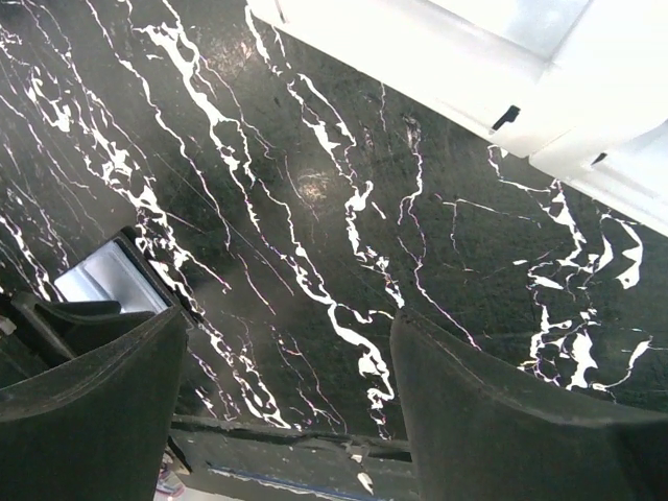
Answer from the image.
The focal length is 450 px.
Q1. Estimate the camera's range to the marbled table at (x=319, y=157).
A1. about 24.2 cm

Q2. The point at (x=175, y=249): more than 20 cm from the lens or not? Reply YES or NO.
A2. YES

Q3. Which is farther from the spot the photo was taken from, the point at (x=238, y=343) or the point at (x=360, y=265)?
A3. the point at (x=238, y=343)

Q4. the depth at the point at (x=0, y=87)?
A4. about 31.6 cm

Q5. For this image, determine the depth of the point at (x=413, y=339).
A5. about 12.3 cm

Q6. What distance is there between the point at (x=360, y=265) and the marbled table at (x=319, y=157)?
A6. about 7.0 cm

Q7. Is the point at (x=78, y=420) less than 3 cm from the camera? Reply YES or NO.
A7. NO

